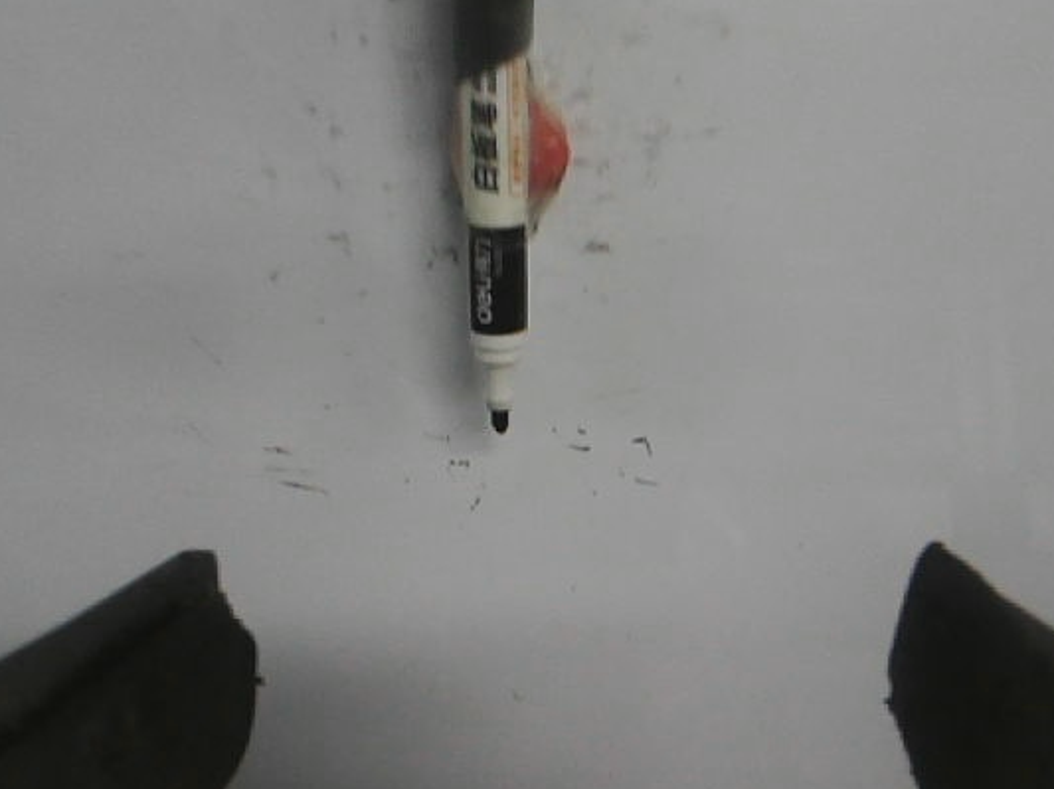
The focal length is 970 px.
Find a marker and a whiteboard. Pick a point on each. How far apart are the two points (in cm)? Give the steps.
Marker: at (487, 36), depth ≈ 21.3 cm
Whiteboard: at (875, 252), depth ≈ 26.7 cm
Gap in the image plane ≈ 10.8 cm
Depth gap = 26.7 - 21.3 = 5.4 cm
Straight-line distance = √(gap in the image plane² + depth gap²) = √(10.8² + 5.4²) = 12.1 cm
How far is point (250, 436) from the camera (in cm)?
28.7
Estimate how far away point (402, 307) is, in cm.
26.7
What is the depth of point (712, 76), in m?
0.245
